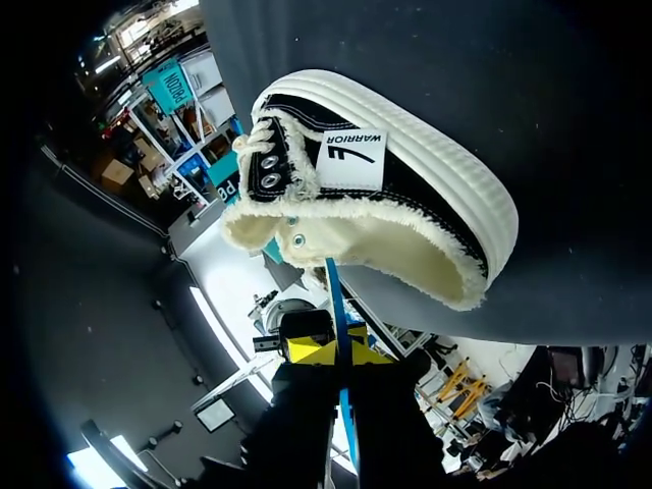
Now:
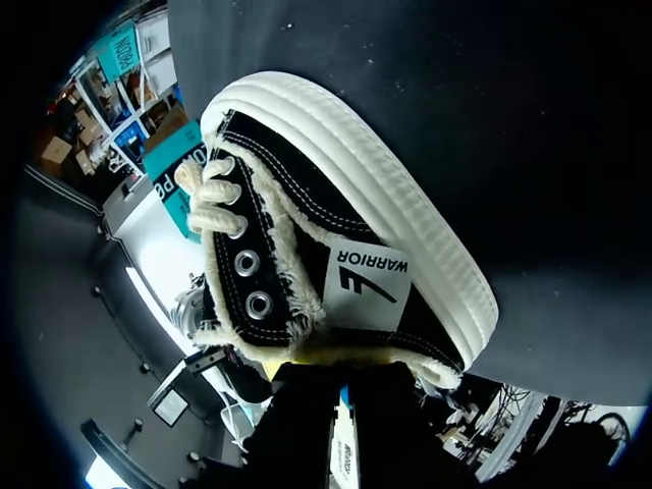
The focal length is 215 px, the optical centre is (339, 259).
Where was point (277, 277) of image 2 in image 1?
[287, 164]
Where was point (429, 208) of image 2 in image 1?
[403, 112]
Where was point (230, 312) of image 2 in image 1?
[249, 186]
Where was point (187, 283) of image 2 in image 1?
[251, 305]
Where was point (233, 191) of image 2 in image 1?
[269, 133]
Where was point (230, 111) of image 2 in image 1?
[269, 95]
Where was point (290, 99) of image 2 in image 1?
[303, 78]
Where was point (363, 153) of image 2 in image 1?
[347, 91]
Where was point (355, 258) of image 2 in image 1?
[339, 139]
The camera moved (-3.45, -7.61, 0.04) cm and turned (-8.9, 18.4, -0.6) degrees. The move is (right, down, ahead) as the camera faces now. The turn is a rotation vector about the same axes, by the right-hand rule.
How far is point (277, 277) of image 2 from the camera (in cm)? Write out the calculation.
In image 1: (287, 164)
Lens distortion: too large to triangulate
Estimated depth ≈ 8.4 cm
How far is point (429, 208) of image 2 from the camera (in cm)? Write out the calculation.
In image 1: (403, 112)
Lens distortion: too large to triangulate
Estimated depth ≈ 9.1 cm
